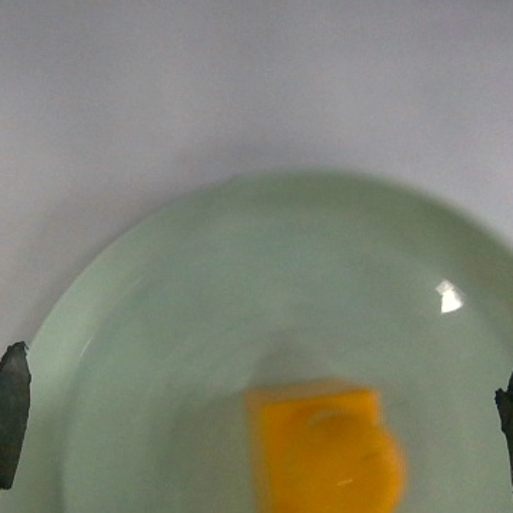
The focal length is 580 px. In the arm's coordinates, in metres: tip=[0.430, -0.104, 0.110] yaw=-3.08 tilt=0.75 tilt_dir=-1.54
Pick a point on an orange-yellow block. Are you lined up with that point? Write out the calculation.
Orange-yellow block: pixel (327, 462)
Spot straight below the gripper: (232, 390)
Error right in the picture ≈ 0.020 m
Error up in the picture ≈ -0.018 m
Picture right, in the arm's axes = (cos(yaw), sin(yaw)) = (cos(-3.08), sin(-3.08)) = (-0.998, -0.062)
Picture up, in the arm's axes = (-sin(yaw), cos(yaw)) = (0.062, -0.998)
Move = error right * picture right + error up * picture up = 0.020 * (-0.998, -0.062) + (-0.018) * (0.062, -0.998) = (-0.021, 0.017) m
Target = tip + move = (0.430, -0.104) + (-0.021, 0.017) = (0.409, -0.087) m
Length of the move = sqrt((-0.021)^2 + 0.017^2) = 0.027 m
Lined up (within 0.02 m)? 0.027 >= 0.02, so no
